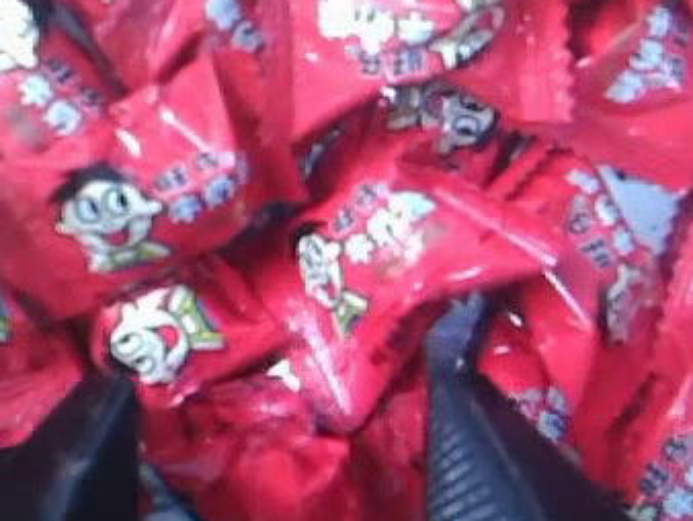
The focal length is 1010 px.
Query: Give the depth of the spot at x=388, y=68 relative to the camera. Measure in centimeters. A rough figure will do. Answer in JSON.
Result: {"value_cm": 12}
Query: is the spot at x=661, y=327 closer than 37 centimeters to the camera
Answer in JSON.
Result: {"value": true}
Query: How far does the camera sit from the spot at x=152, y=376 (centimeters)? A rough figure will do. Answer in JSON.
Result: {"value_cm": 14}
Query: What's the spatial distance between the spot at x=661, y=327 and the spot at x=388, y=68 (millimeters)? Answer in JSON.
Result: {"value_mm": 61}
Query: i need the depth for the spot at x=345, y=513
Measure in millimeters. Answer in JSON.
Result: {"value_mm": 131}
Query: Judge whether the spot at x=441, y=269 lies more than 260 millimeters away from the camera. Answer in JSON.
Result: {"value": false}
